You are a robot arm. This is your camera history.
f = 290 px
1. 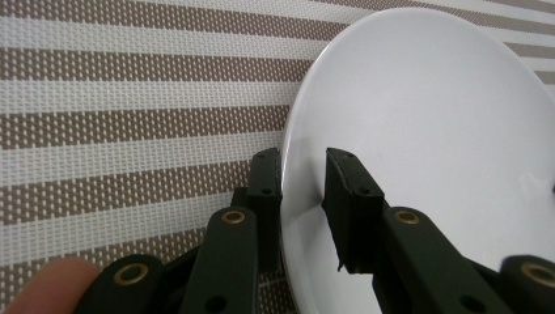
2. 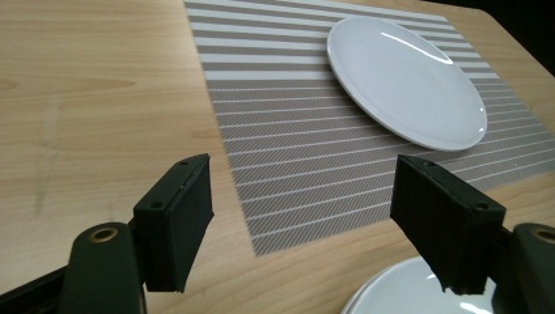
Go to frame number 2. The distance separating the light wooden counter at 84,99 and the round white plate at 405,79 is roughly 32.6 centimetres.
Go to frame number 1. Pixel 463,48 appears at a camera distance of 15.4 centimetres.
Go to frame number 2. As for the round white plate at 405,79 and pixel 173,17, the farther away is the round white plate at 405,79.
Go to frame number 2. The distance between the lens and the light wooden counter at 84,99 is 20.0 centimetres.
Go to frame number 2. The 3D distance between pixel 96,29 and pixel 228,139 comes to 14.7 centimetres.
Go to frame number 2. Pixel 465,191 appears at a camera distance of 7.4 centimetres.
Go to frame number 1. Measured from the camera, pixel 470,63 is 16.1 centimetres away.
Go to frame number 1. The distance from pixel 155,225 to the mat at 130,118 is 3.9 centimetres.
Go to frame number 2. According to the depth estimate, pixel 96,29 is 23.5 centimetres from the camera.
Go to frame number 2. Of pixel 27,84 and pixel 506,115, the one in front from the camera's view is pixel 27,84.
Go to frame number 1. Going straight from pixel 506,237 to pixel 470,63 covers 9.8 centimetres.
